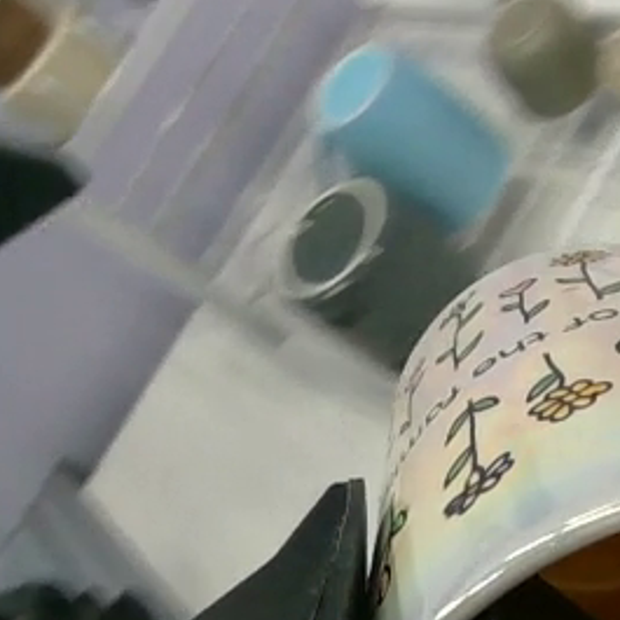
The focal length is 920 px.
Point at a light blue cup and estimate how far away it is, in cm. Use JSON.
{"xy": [394, 122], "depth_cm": 50.8}
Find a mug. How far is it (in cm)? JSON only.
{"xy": [543, 43], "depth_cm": 51.9}
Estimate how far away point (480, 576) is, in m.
0.091
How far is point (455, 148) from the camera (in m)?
0.531
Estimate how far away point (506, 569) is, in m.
0.090
